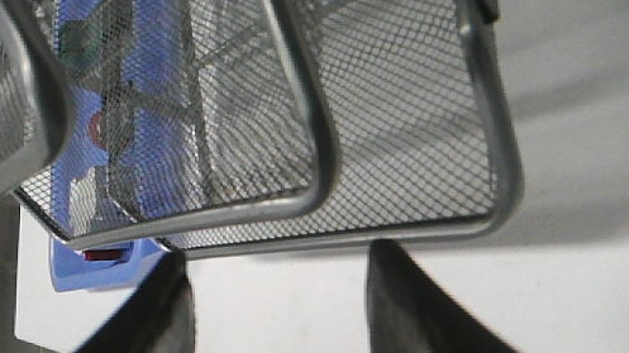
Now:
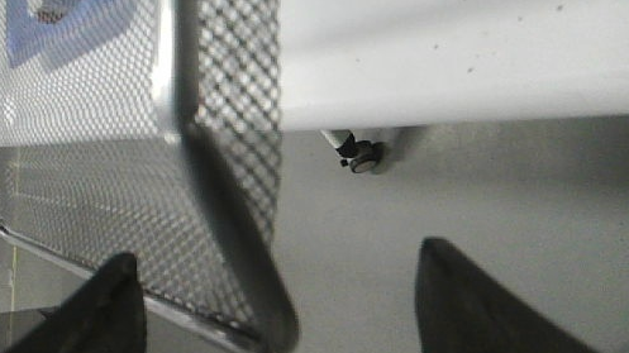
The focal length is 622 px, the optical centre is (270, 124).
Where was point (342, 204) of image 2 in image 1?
out of view
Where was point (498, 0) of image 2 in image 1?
out of view
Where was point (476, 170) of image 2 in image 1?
hidden
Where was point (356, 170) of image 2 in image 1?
hidden
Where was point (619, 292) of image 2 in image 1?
out of view
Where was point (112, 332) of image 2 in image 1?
on the gripper
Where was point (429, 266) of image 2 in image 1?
on the gripper
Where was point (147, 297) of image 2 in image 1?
on the gripper
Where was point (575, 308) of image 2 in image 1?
out of view
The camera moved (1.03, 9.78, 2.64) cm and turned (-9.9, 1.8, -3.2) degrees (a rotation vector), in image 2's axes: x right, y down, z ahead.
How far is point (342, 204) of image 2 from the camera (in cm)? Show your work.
In image 1: out of view, so can't triangulate
Estimated depth ≈ 137.7 cm
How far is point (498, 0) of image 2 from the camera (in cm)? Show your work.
In image 1: out of view, so can't triangulate
Estimated depth ≈ 18.4 cm
